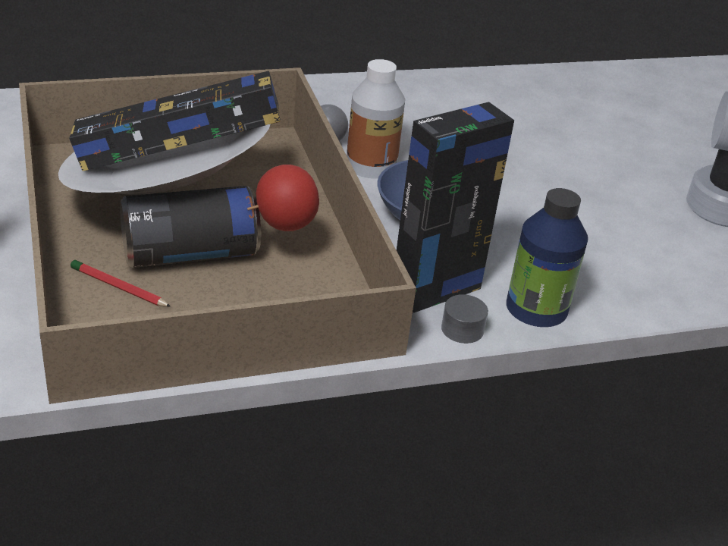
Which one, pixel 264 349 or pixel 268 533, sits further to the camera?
pixel 268 533

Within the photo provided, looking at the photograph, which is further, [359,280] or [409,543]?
[409,543]

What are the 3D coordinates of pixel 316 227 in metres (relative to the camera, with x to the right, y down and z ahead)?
(-0.048, -0.046, 1.046)

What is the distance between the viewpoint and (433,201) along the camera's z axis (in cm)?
88.2

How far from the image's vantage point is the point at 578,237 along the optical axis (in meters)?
0.910

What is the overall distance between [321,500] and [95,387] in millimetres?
841

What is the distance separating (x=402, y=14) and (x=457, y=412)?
1649 millimetres

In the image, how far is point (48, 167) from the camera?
1.089 meters

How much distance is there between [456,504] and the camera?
5.354 feet

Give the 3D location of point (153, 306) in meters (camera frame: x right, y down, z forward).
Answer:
(-0.187, 0.030, 0.927)

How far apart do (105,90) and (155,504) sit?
0.724 m

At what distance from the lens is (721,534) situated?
5.353 ft

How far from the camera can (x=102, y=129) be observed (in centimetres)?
97.4

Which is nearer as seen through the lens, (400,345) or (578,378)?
(400,345)

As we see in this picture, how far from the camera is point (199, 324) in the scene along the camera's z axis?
0.821m

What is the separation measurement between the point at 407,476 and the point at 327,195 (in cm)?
71.8

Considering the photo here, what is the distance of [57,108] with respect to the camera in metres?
1.102
